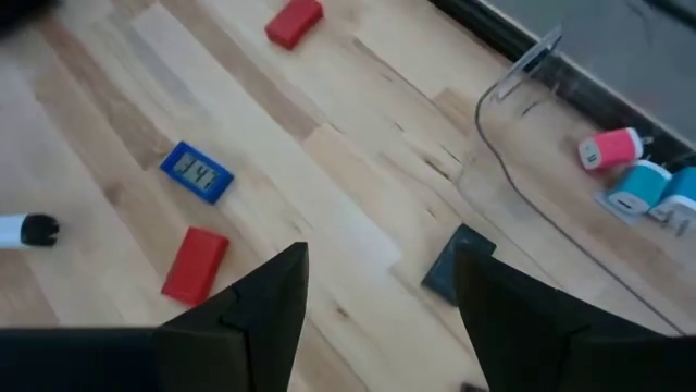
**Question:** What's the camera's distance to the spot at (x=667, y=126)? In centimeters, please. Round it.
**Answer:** Depth: 32 cm.

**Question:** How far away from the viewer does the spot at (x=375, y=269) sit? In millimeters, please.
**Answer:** Maybe 310 mm.

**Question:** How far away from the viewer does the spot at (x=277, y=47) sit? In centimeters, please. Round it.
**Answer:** Depth: 40 cm.

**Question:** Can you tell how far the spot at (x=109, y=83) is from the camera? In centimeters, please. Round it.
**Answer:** Maybe 39 cm.

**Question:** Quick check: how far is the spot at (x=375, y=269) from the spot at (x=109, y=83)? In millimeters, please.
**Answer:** It's about 358 mm.

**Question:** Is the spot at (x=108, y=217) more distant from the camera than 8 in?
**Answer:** yes

